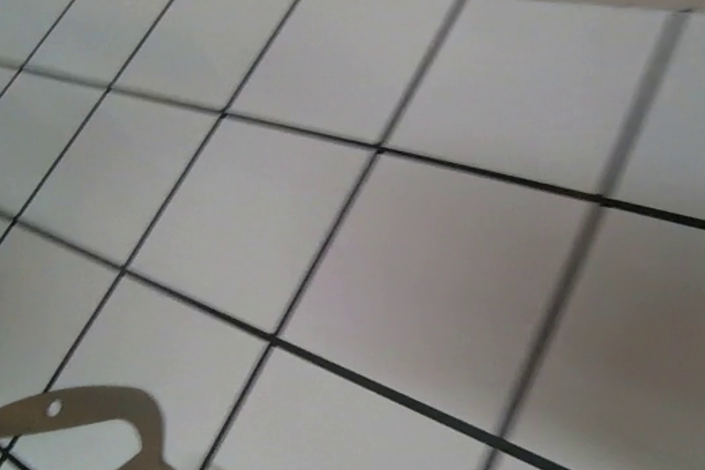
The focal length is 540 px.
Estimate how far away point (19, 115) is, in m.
0.353
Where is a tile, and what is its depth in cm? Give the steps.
Position in the image: (526, 92)
Opposite edges: (437, 59), (630, 103)
Size in the image = sqrt((630 - 437)**2 + (103 - 59)**2) = 198 px
Physical size ~ 9.1 cm
Distance = focal length * physical size / size in the image = 540 * 9.1 / 198 = 24.8 cm
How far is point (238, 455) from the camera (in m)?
0.208
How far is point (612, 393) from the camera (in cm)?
17.5
